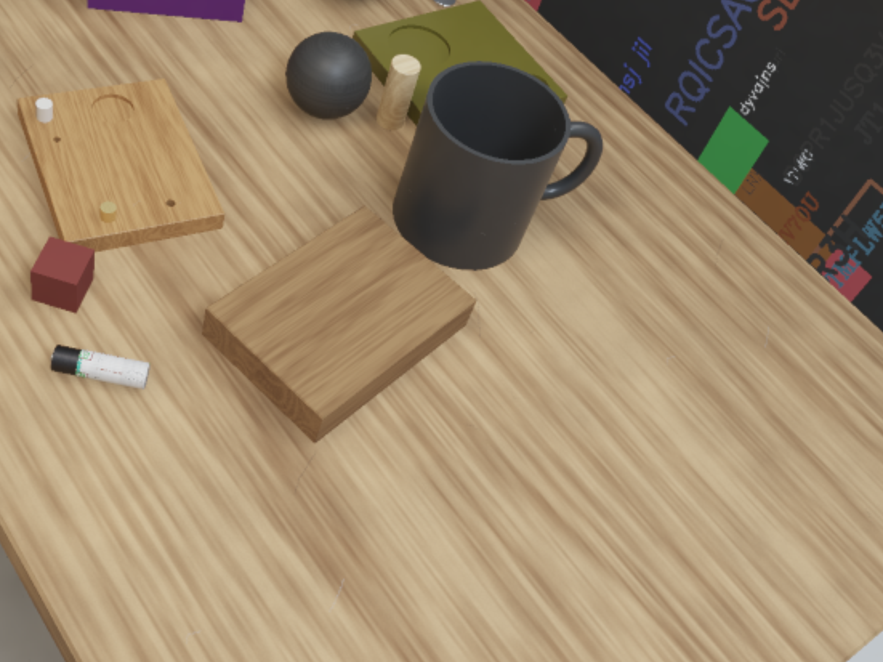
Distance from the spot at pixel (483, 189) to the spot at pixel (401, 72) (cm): 12.4
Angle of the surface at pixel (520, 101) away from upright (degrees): 0
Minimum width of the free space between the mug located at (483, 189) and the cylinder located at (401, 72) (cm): 4.1
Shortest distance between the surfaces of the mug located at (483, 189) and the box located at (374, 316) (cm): 1.9
